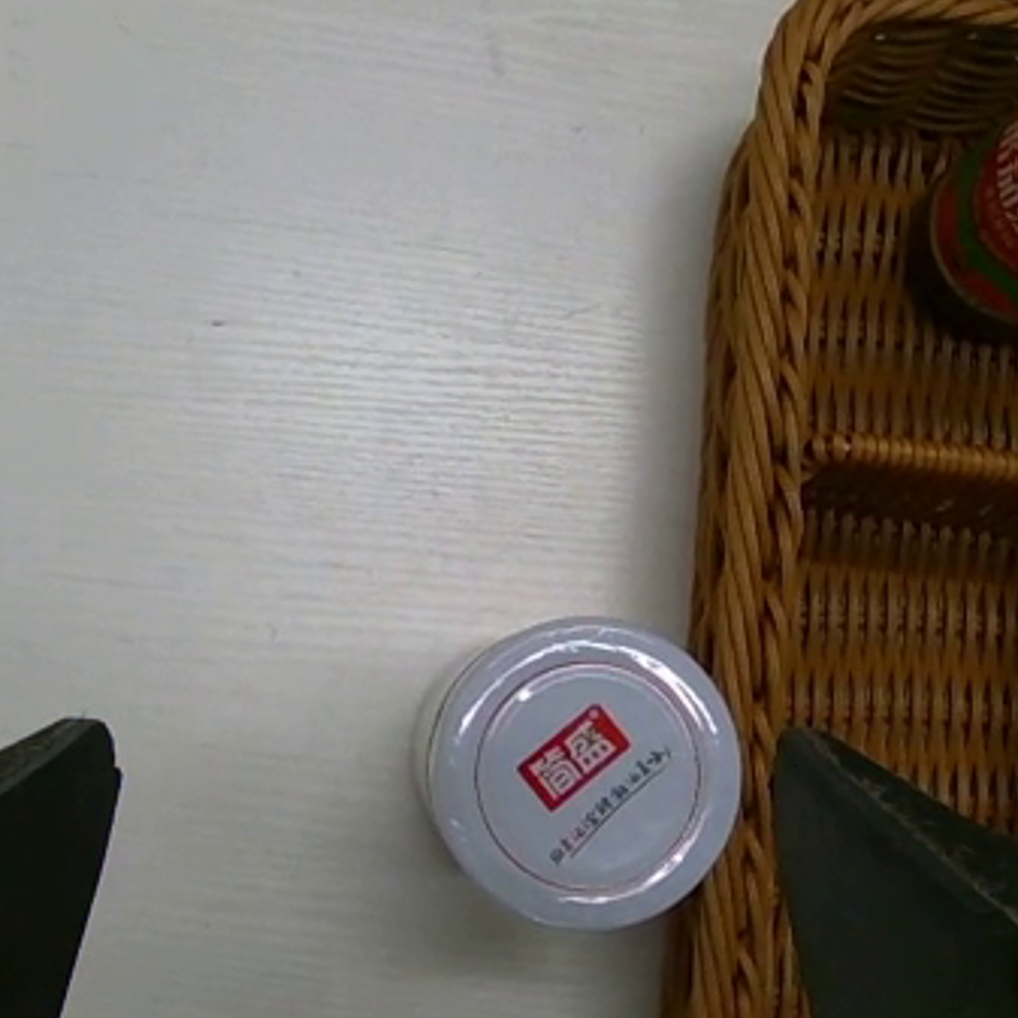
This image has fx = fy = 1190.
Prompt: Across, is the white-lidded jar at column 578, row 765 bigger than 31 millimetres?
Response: yes

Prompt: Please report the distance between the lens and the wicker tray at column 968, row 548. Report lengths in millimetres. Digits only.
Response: 335

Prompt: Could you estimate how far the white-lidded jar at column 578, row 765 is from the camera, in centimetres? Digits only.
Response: 23.0

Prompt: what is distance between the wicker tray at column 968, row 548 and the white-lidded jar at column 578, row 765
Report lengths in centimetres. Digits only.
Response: 16.6

